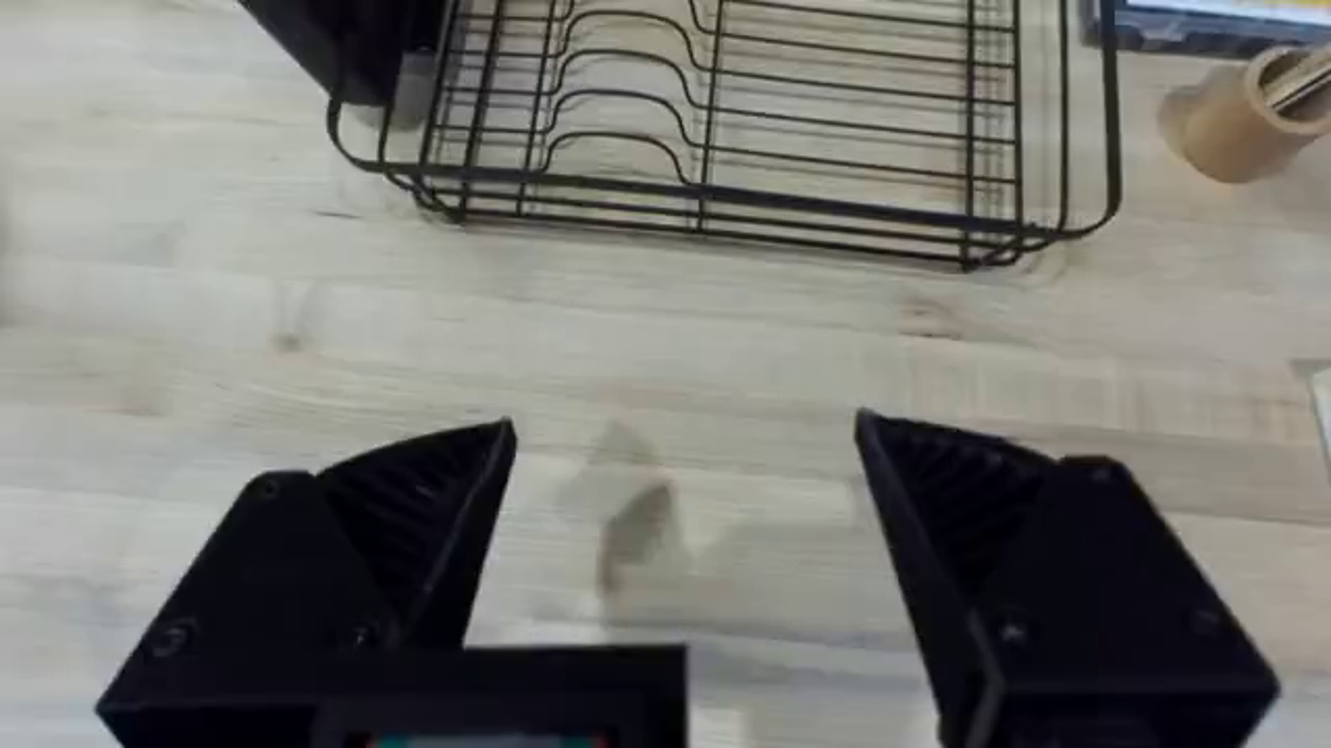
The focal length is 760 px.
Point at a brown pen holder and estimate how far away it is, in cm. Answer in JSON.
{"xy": [1248, 104], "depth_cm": 43.5}
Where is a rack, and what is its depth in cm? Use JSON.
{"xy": [726, 104], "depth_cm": 49.2}
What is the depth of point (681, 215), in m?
0.473
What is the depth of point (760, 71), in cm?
49.8
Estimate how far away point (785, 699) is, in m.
0.402
